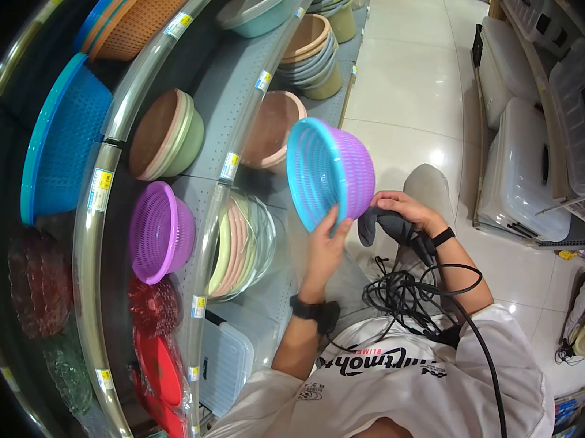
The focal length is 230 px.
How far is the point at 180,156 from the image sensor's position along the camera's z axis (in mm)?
535

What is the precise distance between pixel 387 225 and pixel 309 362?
0.350m

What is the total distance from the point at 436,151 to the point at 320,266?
1.033 m

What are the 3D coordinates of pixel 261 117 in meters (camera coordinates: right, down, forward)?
(-0.157, -0.502, 1.031)

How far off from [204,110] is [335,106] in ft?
2.428

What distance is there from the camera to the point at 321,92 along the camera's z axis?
3.469ft

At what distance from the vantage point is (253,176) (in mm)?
1254

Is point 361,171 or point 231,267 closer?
point 361,171

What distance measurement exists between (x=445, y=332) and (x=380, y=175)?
891 millimetres

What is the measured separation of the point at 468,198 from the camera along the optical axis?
0.886 meters

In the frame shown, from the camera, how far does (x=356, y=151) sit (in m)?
0.399

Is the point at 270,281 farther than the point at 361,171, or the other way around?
the point at 270,281

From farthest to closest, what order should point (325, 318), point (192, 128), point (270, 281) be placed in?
point (270, 281) > point (192, 128) > point (325, 318)

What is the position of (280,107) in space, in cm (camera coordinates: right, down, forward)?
(-6.1, -53.8, 99.0)

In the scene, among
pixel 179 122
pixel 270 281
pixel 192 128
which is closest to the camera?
pixel 179 122

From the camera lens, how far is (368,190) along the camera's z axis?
0.414 metres

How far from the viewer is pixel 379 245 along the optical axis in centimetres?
107.6

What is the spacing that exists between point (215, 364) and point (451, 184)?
56.48 inches

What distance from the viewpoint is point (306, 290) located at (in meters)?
0.388

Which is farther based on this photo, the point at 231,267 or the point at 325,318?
the point at 231,267

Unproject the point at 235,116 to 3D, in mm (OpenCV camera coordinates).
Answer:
(-164, -287, 572)

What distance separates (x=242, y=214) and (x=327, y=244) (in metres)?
0.349

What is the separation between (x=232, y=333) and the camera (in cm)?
78.7
